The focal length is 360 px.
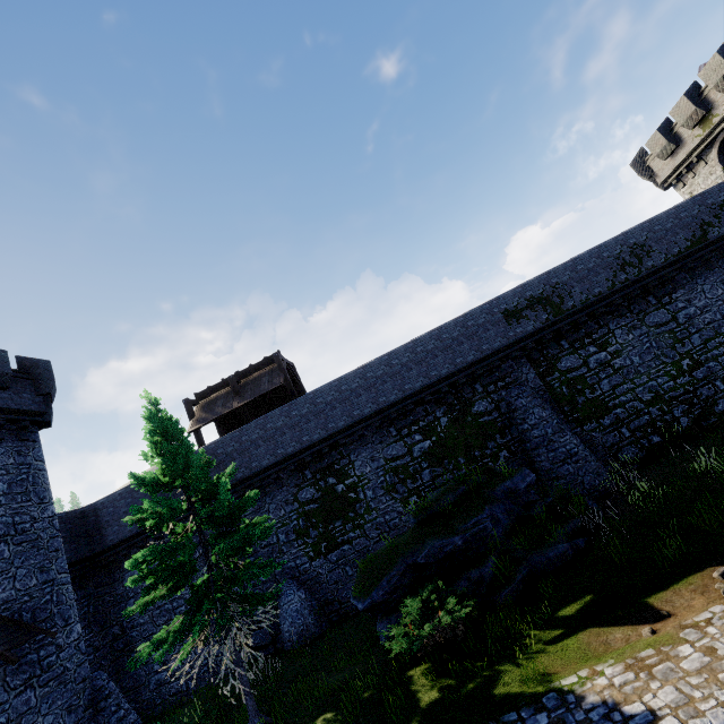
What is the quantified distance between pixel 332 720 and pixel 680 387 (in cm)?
1986

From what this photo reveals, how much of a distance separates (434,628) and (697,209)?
2360cm

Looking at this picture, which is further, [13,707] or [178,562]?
[13,707]

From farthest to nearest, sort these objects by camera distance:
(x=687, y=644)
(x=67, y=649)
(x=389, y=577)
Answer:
(x=67, y=649) > (x=389, y=577) > (x=687, y=644)

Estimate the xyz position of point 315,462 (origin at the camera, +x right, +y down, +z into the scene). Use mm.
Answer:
(-2484, 5298, 19156)

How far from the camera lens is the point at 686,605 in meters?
7.49

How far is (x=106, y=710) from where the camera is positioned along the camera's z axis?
1380 cm

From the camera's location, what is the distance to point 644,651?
22.0ft

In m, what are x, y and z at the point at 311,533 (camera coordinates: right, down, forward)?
(-2.55, 8.69, 18.36)

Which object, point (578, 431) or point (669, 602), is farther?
point (578, 431)

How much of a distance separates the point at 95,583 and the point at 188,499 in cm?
1279

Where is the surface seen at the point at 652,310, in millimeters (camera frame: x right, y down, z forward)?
(14879, -2639, 18562)

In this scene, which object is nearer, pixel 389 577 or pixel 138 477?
pixel 138 477

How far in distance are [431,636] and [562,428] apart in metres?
11.5

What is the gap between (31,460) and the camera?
52.3ft

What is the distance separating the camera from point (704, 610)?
7.00m

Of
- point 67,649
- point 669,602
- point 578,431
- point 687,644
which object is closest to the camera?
point 687,644

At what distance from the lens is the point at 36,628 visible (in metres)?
12.7

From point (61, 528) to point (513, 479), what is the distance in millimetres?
21776

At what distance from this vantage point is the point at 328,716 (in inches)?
367

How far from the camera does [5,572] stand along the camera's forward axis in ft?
43.1

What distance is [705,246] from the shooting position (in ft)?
60.6

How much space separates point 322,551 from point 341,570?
1248 mm
